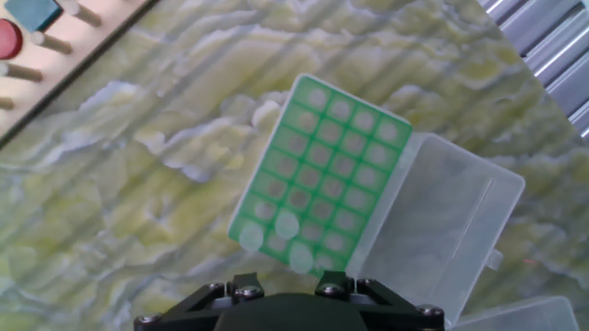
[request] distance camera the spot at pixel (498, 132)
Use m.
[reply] 0.422m
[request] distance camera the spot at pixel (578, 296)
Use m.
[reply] 0.441m
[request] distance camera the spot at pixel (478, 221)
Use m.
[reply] 0.335m
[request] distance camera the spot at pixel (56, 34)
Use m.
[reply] 0.391m
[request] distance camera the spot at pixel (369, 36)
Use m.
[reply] 0.409m
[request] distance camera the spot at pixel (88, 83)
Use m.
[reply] 0.405m
